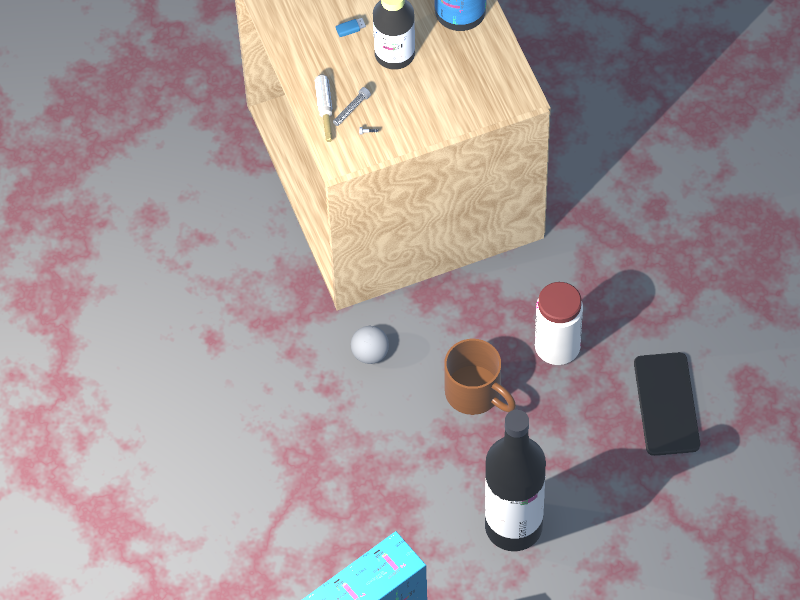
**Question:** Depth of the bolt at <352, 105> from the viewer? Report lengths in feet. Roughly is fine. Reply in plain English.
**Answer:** Approximately 13 ft.

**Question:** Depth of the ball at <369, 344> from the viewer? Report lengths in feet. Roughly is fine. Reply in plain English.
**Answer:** Approximately 14 ft.

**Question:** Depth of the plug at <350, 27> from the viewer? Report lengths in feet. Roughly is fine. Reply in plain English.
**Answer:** Approximately 13 ft.

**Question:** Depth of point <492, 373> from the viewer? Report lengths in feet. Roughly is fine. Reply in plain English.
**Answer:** Approximately 14 ft.

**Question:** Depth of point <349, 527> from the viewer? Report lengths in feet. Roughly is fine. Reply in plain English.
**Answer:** Approximately 13 ft.

